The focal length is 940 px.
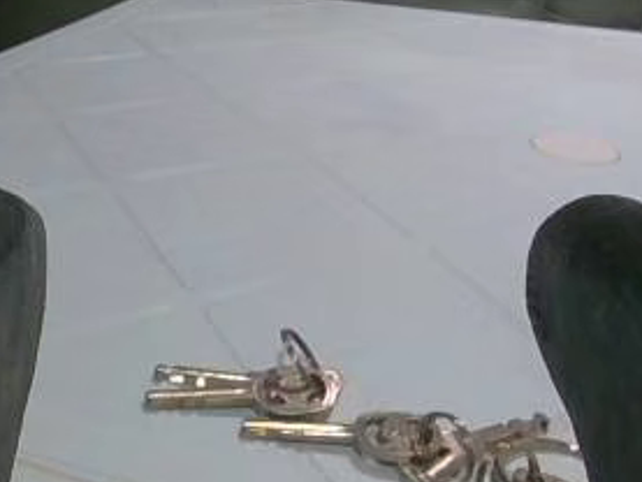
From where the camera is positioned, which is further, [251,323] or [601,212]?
[251,323]

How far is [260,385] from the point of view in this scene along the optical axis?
296 millimetres

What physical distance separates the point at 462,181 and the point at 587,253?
1.321 feet

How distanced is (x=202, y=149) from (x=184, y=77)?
14.4 cm

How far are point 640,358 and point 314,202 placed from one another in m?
0.37

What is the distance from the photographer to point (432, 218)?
0.45m

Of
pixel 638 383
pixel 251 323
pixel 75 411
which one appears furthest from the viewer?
pixel 251 323

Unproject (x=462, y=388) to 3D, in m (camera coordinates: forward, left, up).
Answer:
(0.315, -0.044, -0.047)

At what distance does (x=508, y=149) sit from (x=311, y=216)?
16.9cm

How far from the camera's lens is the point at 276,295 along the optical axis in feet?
1.18

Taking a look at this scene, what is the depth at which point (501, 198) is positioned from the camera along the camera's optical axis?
1.575 feet

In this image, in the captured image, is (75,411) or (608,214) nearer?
(608,214)

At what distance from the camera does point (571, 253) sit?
0.10 m

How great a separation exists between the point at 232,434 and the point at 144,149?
0.817 feet

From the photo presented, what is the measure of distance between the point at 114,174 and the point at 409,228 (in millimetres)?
143

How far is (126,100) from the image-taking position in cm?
57.1

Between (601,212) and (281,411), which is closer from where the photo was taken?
(601,212)

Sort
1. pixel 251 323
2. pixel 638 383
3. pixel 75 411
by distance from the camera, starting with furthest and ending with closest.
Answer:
pixel 251 323
pixel 75 411
pixel 638 383

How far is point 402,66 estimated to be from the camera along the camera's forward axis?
73.3 centimetres

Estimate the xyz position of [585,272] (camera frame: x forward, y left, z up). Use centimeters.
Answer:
(9.7, -2.5, -0.3)

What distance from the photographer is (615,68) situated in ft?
2.62

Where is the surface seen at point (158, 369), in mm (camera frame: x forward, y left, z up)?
(301, 52, -41)

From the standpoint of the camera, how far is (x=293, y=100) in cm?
60.8
